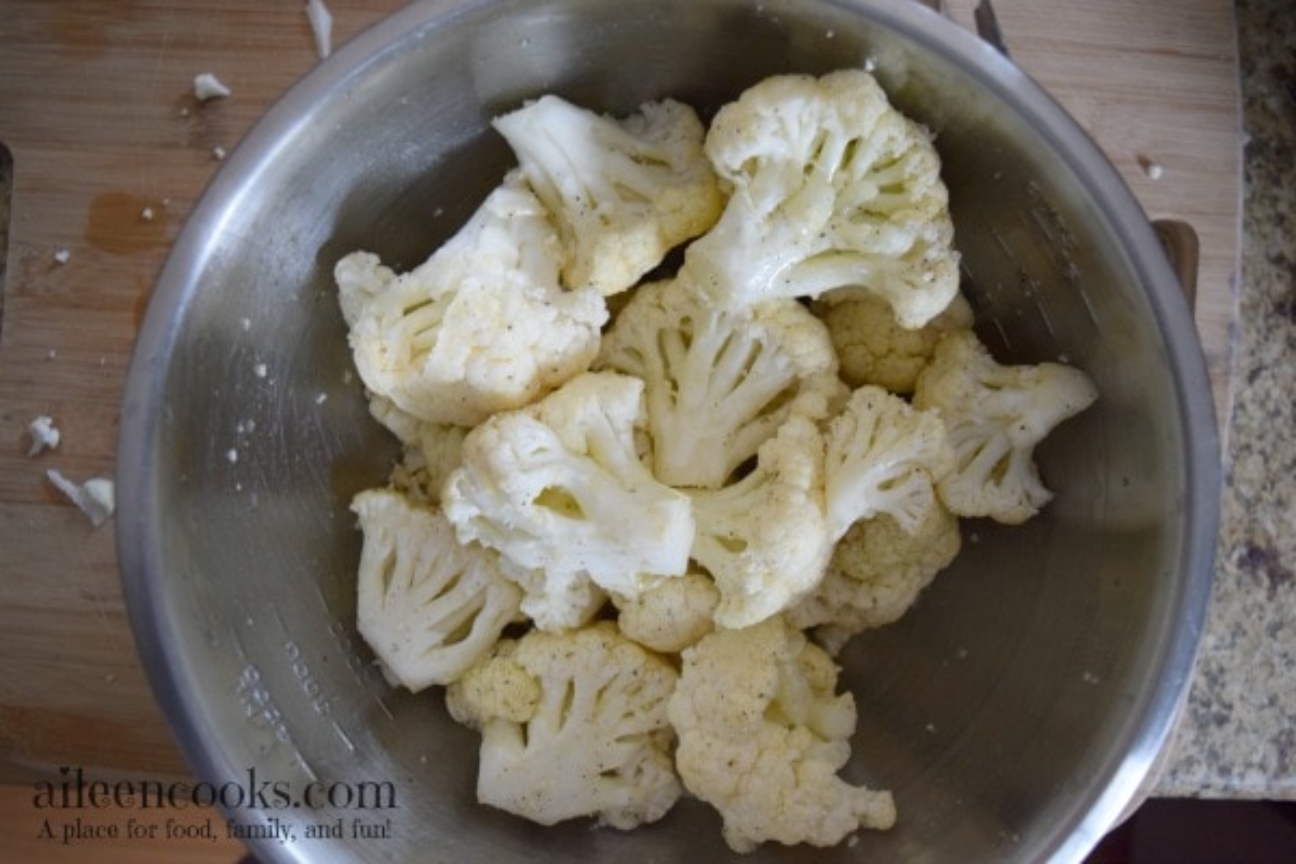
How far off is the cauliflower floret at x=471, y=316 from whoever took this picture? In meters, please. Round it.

roughly 0.50 m

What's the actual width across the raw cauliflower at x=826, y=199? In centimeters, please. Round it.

roughly 7 cm

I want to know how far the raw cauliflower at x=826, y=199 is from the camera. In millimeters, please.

roughly 481 mm

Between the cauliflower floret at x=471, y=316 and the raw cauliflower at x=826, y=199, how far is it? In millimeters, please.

roughly 97 mm

